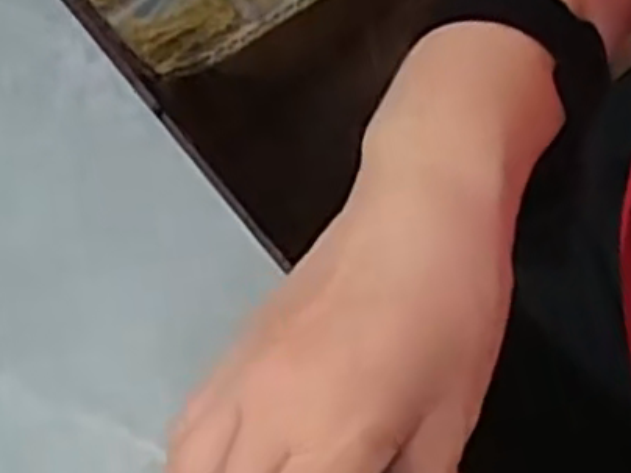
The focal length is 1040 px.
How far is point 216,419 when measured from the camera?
30.2 centimetres

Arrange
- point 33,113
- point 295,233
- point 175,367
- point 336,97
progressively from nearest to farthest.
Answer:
point 175,367, point 33,113, point 336,97, point 295,233

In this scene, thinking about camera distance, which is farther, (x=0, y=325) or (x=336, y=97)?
(x=336, y=97)

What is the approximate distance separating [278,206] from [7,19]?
25.1 centimetres

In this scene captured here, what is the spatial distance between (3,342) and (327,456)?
5.52 inches

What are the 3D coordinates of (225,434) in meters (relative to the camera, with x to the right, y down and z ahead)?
(-0.025, 0.056, 0.297)

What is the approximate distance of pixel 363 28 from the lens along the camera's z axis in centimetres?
53.0

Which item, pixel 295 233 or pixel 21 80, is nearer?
pixel 21 80

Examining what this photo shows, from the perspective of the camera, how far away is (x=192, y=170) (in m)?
0.376

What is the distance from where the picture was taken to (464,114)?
311 mm

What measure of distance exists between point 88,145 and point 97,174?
12 mm

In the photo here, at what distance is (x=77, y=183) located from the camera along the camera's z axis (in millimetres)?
376

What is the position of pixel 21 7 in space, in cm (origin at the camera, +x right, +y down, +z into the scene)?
(-11.1, -8.7, 40.5)

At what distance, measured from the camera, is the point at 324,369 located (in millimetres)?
275

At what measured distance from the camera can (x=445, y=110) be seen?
313mm

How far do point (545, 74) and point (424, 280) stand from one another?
0.086 metres

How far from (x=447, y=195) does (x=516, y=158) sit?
3.0 cm

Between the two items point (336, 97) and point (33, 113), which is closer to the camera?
point (33, 113)

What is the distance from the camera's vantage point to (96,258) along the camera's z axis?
0.361m

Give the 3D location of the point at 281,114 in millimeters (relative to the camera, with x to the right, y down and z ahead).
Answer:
(-17, -65, 555)

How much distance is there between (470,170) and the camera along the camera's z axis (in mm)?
305

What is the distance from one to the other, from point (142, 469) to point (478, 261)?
12.9cm

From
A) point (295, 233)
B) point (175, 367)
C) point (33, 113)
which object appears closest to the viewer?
point (175, 367)
